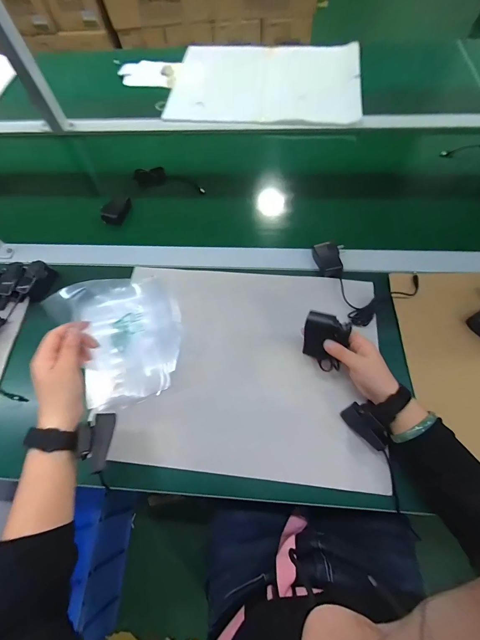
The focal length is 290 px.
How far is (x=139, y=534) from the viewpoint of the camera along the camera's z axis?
1.012 m

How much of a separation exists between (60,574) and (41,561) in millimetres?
28

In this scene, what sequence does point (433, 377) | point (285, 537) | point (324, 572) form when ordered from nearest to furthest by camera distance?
point (324, 572) → point (285, 537) → point (433, 377)

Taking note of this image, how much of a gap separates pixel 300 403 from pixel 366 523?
0.243 metres

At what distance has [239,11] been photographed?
174.2 cm

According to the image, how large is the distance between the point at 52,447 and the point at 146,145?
1.122 m

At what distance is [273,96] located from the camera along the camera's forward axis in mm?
920

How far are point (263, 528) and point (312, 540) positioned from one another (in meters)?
0.092

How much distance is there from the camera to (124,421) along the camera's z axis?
474 millimetres

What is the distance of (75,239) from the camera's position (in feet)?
2.533

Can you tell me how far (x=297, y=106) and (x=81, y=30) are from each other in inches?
73.82

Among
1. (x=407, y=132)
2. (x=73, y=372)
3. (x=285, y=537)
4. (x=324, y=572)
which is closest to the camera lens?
(x=73, y=372)

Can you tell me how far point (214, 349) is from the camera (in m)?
0.501

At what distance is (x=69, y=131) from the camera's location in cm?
83.2

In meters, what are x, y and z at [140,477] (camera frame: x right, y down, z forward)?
(-0.151, 0.238, 0.444)

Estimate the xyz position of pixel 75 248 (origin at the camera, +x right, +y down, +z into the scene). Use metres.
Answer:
(-0.393, -0.171, 0.701)

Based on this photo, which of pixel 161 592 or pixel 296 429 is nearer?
pixel 296 429

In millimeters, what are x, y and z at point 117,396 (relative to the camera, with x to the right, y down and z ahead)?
(-206, 128, 492)

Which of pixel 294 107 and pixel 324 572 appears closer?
pixel 324 572

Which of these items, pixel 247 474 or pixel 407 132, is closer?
pixel 247 474

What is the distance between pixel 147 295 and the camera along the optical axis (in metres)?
0.568

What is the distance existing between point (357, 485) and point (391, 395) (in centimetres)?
14.2

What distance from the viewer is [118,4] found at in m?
1.713
